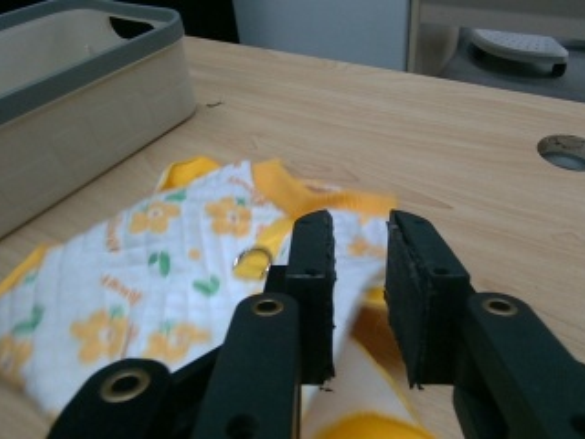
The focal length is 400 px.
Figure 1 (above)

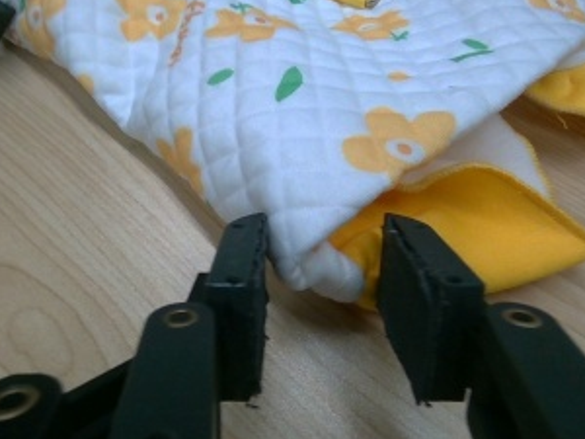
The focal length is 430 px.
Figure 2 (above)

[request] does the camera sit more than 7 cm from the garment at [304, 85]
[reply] Yes
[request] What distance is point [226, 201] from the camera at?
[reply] The camera is 10.1 cm from point [226, 201].
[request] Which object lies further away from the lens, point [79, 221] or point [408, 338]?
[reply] Point [79, 221] is the more distant one.
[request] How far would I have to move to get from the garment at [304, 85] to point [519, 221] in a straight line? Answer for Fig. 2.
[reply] approx 6.1 cm
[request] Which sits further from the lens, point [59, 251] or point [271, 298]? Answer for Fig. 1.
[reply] Point [59, 251] sits farther back.
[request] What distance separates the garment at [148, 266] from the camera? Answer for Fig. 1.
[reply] Close to 22.9 cm.
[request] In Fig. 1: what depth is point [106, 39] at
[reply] 44.7 cm or so.
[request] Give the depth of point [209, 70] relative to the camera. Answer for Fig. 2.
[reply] 11.7 cm.
